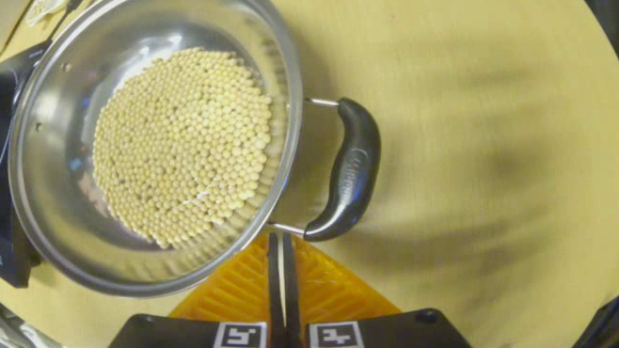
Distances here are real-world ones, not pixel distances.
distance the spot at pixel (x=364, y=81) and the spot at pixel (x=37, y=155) I get 310 mm.
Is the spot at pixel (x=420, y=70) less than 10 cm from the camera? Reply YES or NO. NO.
